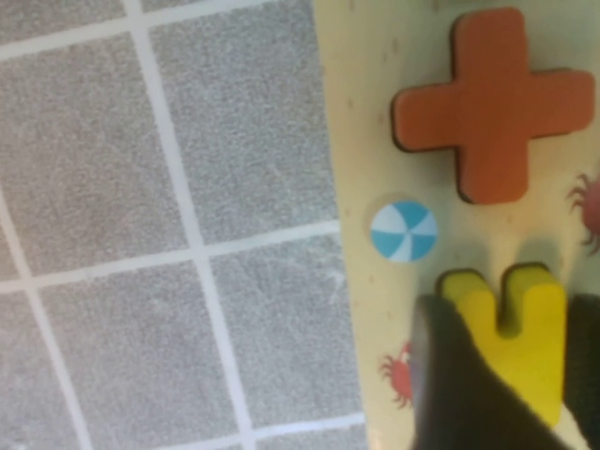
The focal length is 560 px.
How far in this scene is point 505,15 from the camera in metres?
0.095

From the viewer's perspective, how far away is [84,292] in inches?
5.04

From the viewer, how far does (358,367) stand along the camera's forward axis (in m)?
0.120

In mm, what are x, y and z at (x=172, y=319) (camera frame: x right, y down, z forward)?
(-27, 20, 129)

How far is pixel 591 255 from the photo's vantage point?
0.109 m

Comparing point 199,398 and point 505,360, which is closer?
point 505,360

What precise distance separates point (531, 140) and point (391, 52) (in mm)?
30

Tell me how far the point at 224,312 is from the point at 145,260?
0.021 meters

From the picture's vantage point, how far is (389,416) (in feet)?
0.407

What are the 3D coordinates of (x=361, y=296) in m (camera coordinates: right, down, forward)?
(0.014, 0.013, 0.114)

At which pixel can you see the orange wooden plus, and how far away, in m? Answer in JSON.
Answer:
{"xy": [491, 98], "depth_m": 0.099}

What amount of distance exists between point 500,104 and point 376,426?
2.90 inches

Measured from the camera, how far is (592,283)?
0.111 meters

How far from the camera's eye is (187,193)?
12.1 centimetres

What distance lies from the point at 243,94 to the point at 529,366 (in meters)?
0.077

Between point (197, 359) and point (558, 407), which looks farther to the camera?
point (197, 359)

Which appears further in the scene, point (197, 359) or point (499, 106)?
point (197, 359)

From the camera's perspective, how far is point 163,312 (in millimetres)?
129
